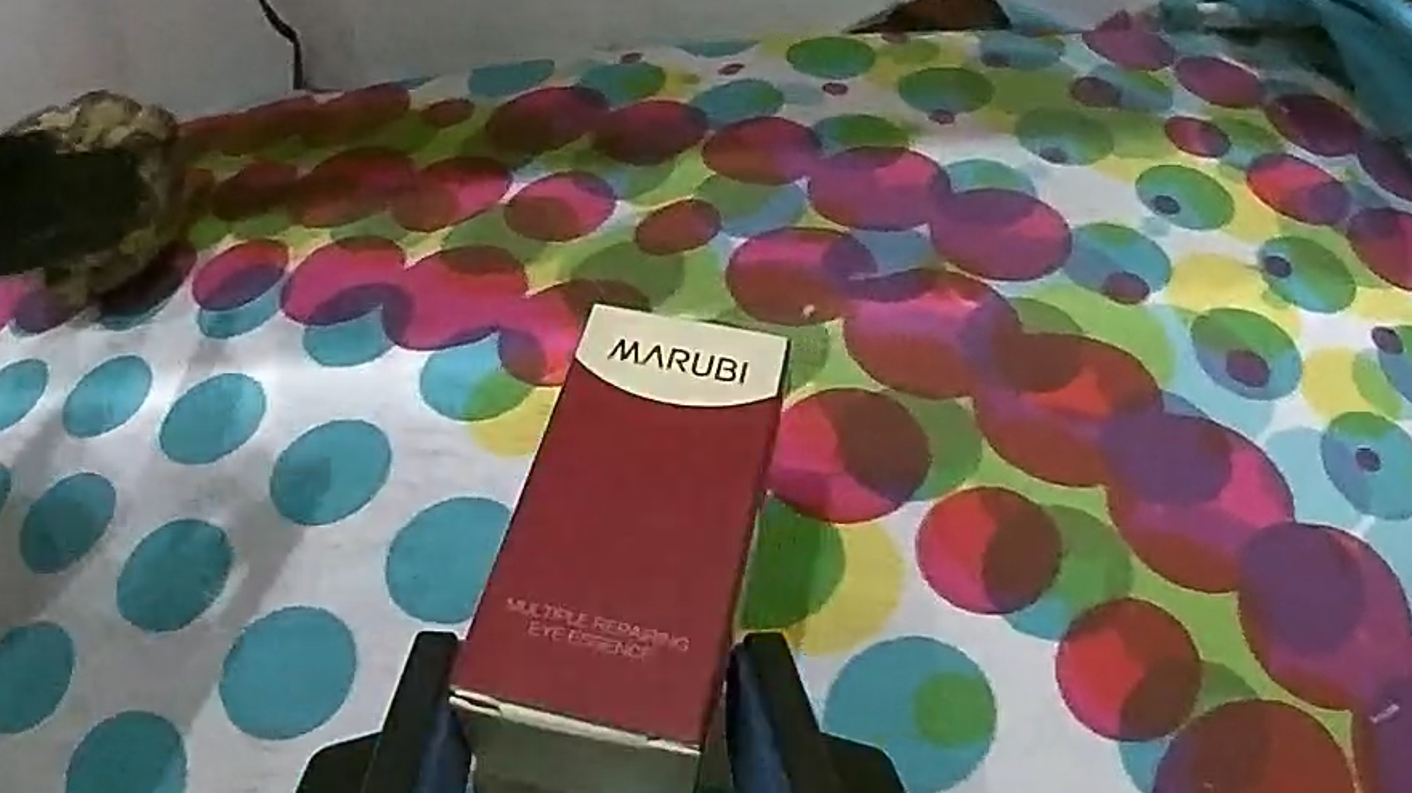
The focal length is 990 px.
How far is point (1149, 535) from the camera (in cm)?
14.1
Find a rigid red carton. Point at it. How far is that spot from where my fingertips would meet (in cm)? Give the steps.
Where the fingertips would meet: pixel (607, 683), depth ≈ 12.9 cm
Rigid red carton: pixel (635, 539), depth ≈ 11.1 cm
Ahead = object depth − fingertip depth = 11.1 − 12.9 = -1.8 cm
Right of the fingertips ≈ 0.3 cm
Down from the fingertips ≈ -2.2 cm
Total distance = √(ahead² + right² + down²) = √((-1.8)² + 0.3² + (-2.2)²) = 2.9 cm
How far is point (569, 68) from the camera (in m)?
0.27
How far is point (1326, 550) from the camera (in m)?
0.13
